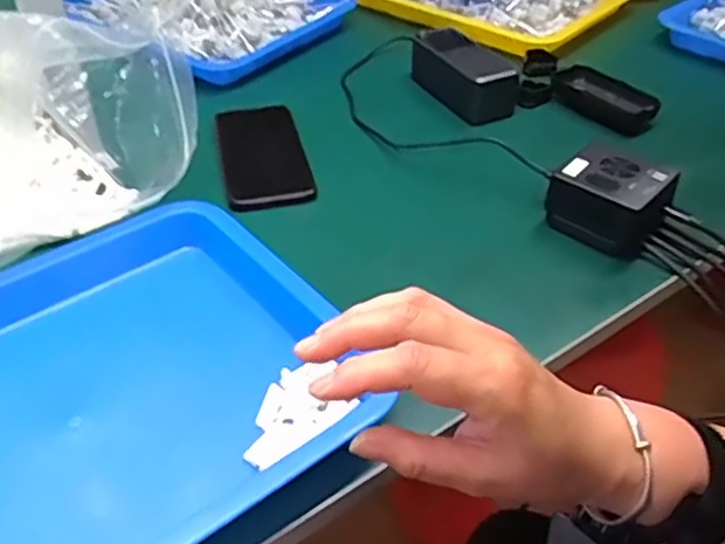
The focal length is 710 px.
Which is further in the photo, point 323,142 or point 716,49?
point 716,49

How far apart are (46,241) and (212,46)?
354 mm

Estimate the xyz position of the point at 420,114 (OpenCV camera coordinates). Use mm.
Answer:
(59, -160, 713)

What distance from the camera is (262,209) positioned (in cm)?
60.9

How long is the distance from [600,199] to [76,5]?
719mm

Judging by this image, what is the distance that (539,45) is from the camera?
804mm

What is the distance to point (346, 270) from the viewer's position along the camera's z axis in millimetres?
601

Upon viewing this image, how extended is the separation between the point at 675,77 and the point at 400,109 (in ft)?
1.156

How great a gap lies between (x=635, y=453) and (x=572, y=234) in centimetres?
26.2

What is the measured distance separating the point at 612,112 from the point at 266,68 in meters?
0.398

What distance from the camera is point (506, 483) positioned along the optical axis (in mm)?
312

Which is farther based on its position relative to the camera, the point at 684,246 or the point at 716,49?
the point at 716,49

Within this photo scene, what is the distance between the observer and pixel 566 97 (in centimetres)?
73.5

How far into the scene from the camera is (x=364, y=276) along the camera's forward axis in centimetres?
59.4

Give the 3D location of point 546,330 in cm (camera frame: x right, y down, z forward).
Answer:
(14.3, 4.5, 54.7)

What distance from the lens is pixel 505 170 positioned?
1.986 feet

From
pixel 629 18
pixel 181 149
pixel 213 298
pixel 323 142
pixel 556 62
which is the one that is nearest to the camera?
pixel 213 298

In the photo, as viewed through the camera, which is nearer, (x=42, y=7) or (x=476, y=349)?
(x=476, y=349)

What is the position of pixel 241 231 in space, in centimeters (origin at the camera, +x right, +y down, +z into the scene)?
(-9.1, -3.1, 52.9)

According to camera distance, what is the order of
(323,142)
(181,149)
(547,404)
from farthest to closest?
(323,142) → (181,149) → (547,404)

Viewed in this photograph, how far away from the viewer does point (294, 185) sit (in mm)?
616

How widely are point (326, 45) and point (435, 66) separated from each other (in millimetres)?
238

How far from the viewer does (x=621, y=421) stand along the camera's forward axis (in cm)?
34.4
